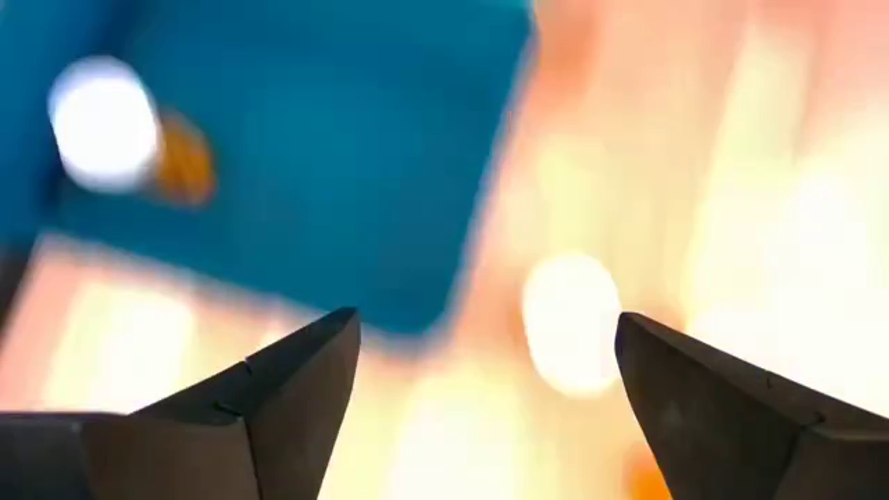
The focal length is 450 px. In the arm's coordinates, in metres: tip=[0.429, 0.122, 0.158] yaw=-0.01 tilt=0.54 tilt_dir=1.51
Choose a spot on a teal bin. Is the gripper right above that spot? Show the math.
Teal bin: at (343, 95)
Going straight down, the gripper lands at: (458, 337)
Gap right in the picture ~ -0.072 m
Gap up in the picture ~ 0.151 m
Picture right, in the arm's axes = (cos(yaw), sin(yaw)) = (cos(-0.01), sin(-0.01)) = (1.000, -0.010)
Picture up, in the arm's axes = (-sin(yaw), cos(yaw)) = (0.010, 1.000)
Move = gap right * picture right + gap up * picture up = -0.072 * (1.000, -0.010) + 0.151 * (0.010, 1.000) = (-0.070, 0.152) m
New position = tip + move = (0.429, 0.122) + (-0.070, 0.152) = (0.359, 0.274) m
Distance to move = sqrt((-0.070)**2 + 0.152**2) = 0.167 m
Lined up (within 0.02 m)? 0.167 >= 0.02, so no
